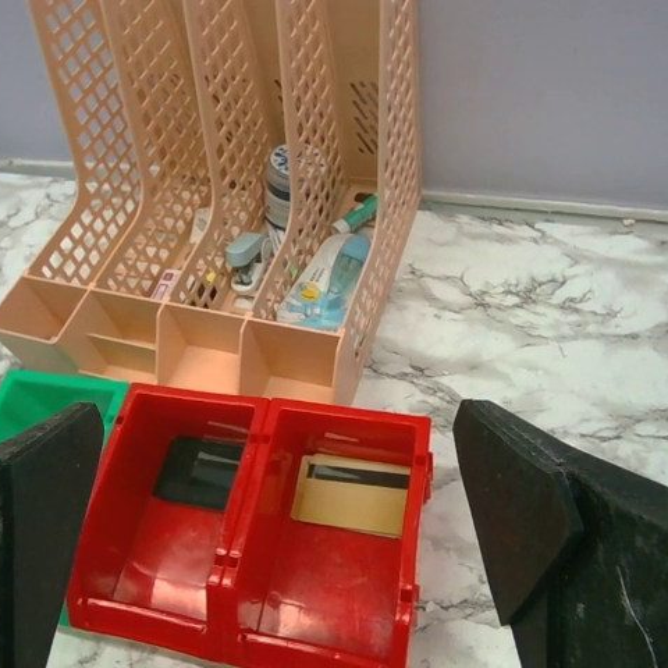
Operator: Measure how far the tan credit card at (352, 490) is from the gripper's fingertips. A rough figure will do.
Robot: 0.35 m
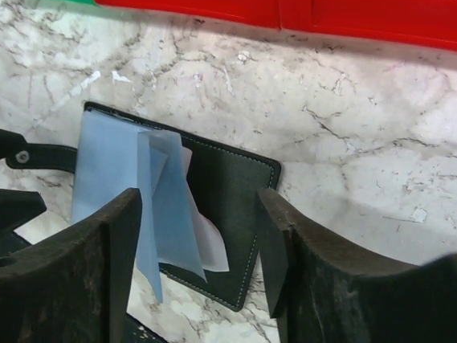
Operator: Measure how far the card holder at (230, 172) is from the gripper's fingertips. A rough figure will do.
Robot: 0.07 m
